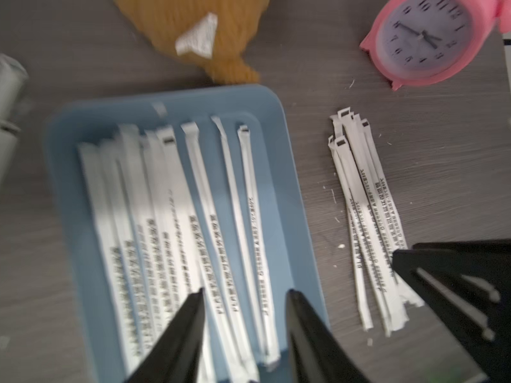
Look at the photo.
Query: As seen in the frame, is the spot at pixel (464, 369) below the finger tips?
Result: yes
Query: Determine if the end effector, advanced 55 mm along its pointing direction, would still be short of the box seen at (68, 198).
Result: yes
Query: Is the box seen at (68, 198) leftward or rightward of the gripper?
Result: left
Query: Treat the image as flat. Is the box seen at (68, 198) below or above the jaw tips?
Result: above
